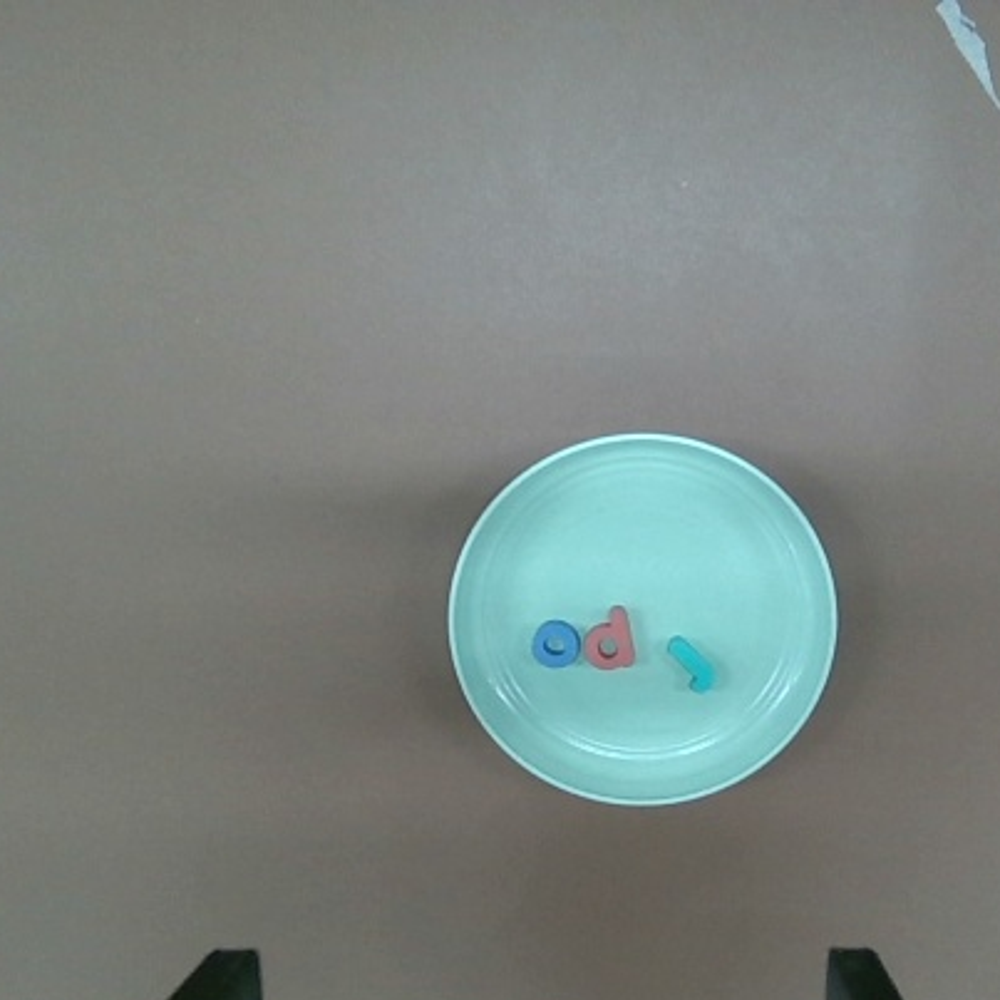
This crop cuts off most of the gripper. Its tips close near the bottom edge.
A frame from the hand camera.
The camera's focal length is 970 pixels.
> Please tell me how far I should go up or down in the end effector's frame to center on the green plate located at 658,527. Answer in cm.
Shift 7.3 centimeters up.
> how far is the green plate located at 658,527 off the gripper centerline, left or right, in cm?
Maybe 3.6 centimeters to the right.
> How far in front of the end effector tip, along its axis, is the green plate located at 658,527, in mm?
About 344 millimeters along the axis.
